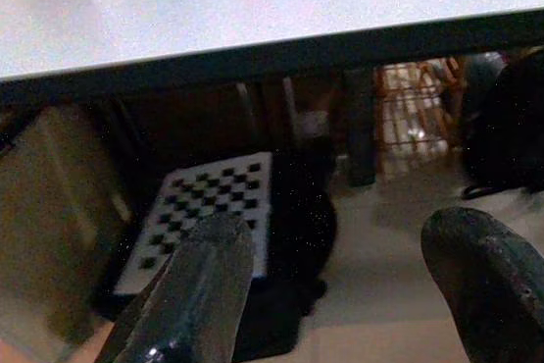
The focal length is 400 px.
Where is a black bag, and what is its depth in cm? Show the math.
Pixel: (527, 139)
Edge pixels: (533, 53), (533, 191)
Size in pixels = 191 - 53 = 138 px
True size ≈ 34.2 cm
Distance = focal length * true size / size in pixels = 400 * 34.2 / 138 = 99.1 cm
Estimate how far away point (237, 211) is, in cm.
83.0
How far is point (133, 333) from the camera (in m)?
0.060
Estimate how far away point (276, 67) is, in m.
0.232
